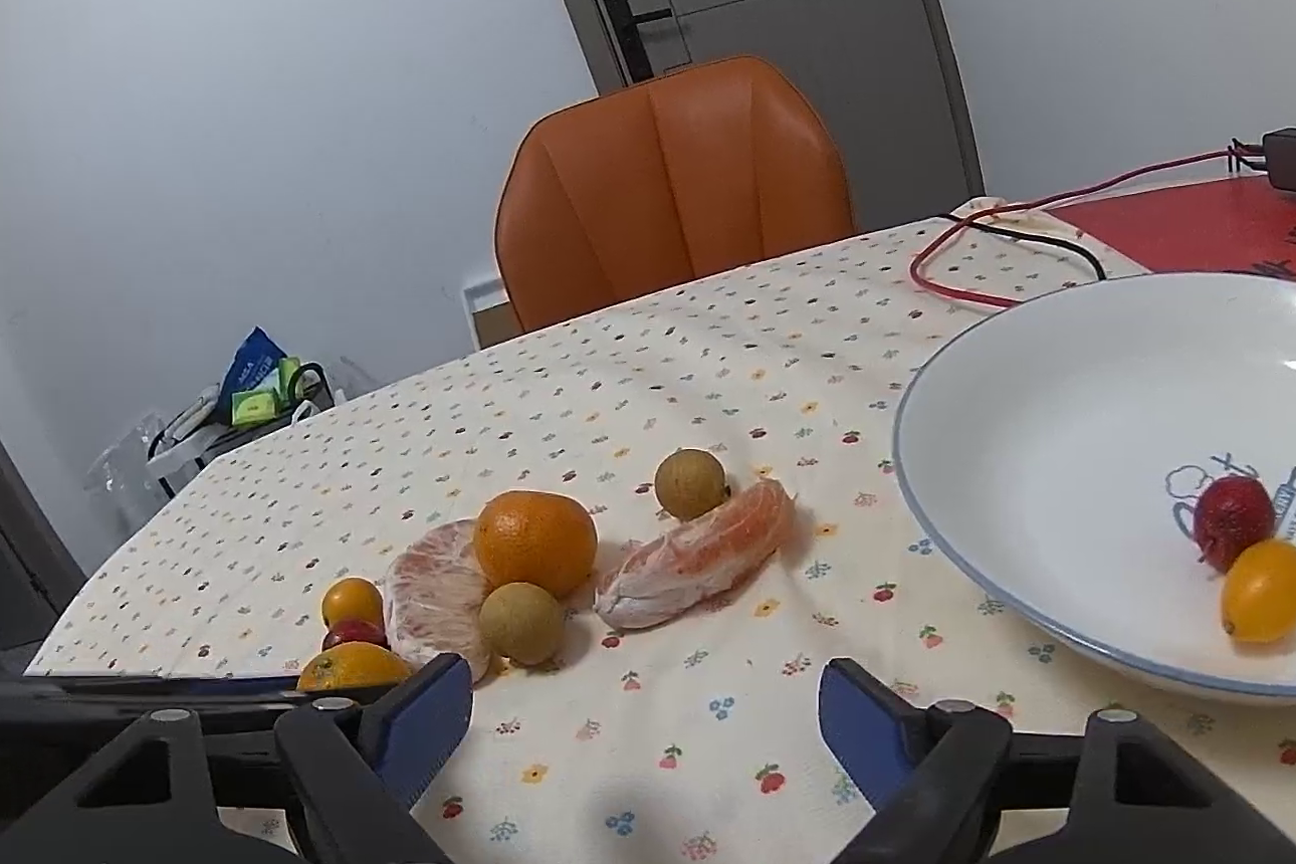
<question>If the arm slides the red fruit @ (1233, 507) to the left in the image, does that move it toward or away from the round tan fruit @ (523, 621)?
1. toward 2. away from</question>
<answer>1</answer>
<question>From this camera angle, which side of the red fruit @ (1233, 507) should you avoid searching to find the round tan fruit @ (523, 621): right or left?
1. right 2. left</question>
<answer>1</answer>
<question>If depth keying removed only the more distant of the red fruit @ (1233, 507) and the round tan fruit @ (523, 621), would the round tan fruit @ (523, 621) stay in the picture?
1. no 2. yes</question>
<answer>1</answer>
